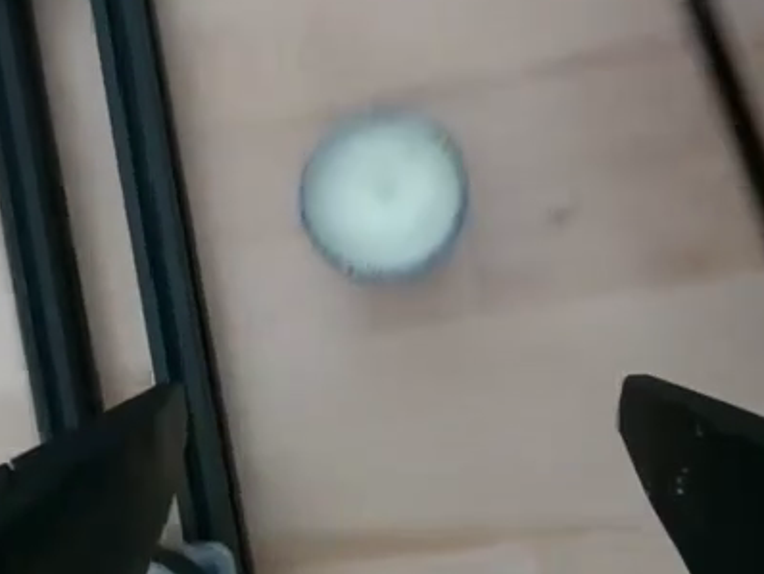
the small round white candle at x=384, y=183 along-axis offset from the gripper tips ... 5.0 in.
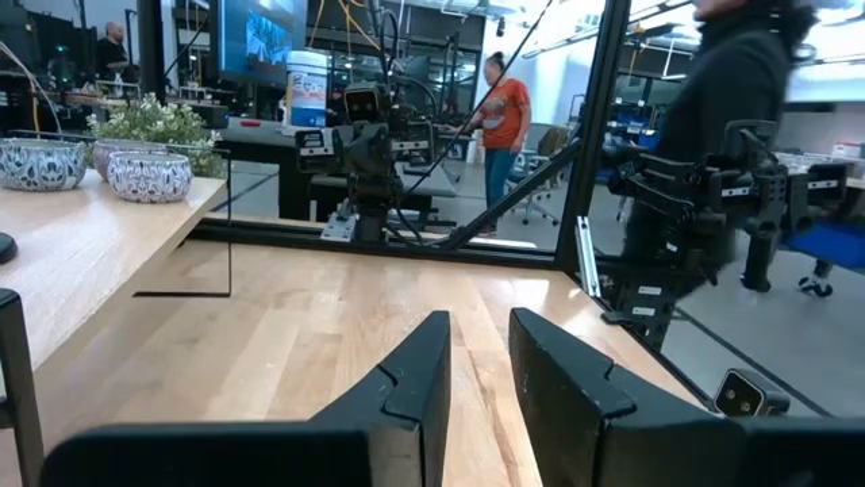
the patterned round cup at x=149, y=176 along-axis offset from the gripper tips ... 10.2 in.
